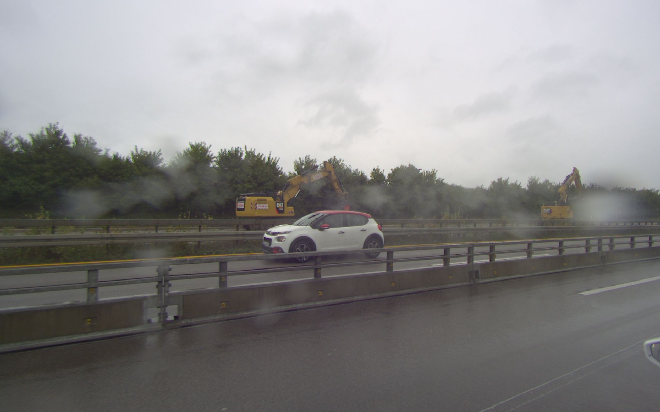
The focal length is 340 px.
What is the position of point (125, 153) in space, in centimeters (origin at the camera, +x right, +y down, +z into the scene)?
(-1987, -508, 3258)

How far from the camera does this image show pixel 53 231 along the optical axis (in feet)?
32.7

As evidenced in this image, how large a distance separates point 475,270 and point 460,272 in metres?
0.32

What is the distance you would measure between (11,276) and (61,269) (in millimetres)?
952

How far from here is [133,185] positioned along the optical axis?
106ft

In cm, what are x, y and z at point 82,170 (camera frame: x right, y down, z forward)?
(-2211, -322, 2994)

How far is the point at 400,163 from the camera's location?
168ft

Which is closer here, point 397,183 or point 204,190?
point 204,190

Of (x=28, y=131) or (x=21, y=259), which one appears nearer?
(x=21, y=259)

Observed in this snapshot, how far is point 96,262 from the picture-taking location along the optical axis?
8945 mm

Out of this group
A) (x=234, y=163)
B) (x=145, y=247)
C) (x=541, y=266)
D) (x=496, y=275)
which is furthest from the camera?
(x=234, y=163)

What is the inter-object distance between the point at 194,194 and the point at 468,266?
32.2m

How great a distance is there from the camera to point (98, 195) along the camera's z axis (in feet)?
99.3

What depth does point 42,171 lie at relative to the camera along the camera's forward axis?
93.4 ft

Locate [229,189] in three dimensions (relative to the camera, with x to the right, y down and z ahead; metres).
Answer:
(-10.99, -1.94, 36.07)

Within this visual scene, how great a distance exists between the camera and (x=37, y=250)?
9462 mm

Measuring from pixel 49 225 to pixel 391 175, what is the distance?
42.7 metres

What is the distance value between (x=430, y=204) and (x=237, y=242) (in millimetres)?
41411

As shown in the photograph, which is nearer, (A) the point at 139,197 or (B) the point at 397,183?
(A) the point at 139,197

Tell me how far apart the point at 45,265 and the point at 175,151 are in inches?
1191

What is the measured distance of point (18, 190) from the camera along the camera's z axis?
27.3m

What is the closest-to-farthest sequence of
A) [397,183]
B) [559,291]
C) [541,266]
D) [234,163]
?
[541,266] → [559,291] → [234,163] → [397,183]

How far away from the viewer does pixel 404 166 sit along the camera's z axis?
50.0 meters
